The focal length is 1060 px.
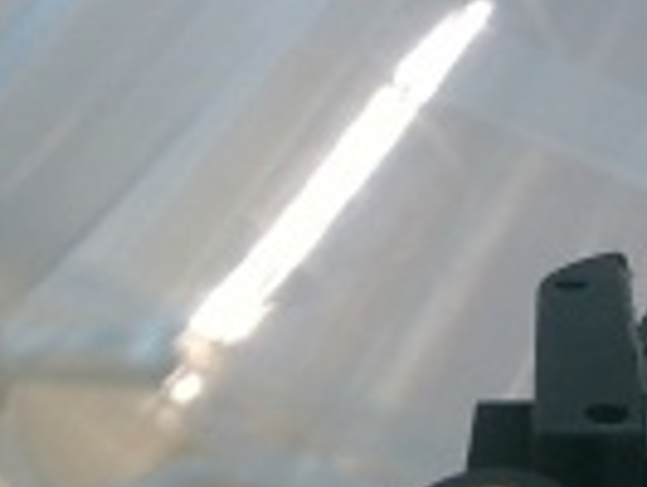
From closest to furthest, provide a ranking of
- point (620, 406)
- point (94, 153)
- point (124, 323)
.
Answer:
point (620, 406) < point (124, 323) < point (94, 153)

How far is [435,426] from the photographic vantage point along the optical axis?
325 millimetres

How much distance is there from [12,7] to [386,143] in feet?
0.500

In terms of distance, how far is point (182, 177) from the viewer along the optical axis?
0.388 metres

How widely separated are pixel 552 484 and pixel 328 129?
0.323 metres

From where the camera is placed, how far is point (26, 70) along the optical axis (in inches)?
16.63

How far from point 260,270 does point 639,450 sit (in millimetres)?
289

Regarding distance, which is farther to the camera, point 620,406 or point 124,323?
point 124,323

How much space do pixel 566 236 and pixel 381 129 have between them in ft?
0.257

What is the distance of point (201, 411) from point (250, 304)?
0.128 feet

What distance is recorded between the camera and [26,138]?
15.96 inches

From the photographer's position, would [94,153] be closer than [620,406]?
No

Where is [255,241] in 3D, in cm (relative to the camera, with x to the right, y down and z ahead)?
(-2.0, 0.0, 37.1)

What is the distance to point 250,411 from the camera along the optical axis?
0.337m

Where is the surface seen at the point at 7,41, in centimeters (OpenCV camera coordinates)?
(-10.9, -7.1, 43.1)

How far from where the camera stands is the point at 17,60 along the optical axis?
426mm

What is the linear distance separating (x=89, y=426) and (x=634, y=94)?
218 millimetres

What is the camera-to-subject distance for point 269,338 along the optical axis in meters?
0.350

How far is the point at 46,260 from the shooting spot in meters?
0.377

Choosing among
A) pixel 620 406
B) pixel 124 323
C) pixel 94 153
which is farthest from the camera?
pixel 94 153

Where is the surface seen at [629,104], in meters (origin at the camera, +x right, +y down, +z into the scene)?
(0.112, -0.052, 0.383)

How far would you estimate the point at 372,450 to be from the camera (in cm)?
32.4
